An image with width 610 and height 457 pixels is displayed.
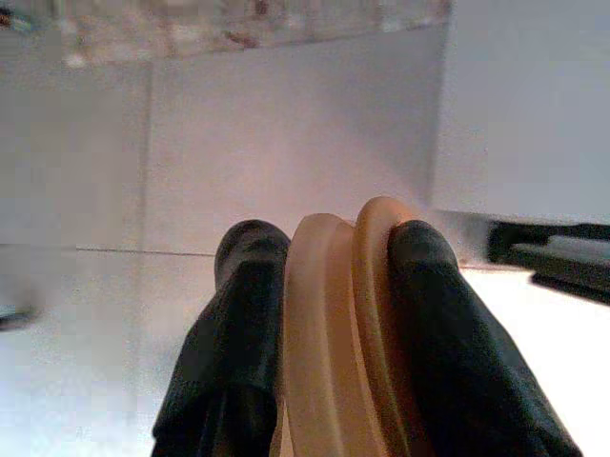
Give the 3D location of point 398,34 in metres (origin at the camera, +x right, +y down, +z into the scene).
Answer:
(0.156, -0.341, 0.674)

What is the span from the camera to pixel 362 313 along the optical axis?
70 millimetres

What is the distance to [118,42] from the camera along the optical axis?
0.58 meters

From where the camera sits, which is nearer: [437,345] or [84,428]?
[437,345]

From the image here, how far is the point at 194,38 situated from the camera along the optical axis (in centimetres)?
60.0

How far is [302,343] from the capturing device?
0.07 metres

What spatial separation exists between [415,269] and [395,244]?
1.2 centimetres

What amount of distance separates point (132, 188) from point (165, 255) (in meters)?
0.12

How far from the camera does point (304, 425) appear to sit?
0.199ft

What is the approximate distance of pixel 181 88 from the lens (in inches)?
23.83

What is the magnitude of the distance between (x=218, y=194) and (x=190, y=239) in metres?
0.09

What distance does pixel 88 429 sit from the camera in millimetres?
633

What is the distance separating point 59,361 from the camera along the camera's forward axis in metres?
0.61

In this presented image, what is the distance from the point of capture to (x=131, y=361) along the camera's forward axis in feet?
2.07

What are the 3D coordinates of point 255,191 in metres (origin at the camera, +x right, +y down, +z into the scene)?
(-0.089, -0.062, 0.646)

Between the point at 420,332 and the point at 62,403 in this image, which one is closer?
the point at 420,332

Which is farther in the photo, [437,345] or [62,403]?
[62,403]

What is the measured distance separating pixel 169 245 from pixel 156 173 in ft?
0.38

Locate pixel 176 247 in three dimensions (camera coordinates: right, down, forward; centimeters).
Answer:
(-21.5, 3.0, 62.5)

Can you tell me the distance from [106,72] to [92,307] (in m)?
0.36

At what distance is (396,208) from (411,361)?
48 millimetres
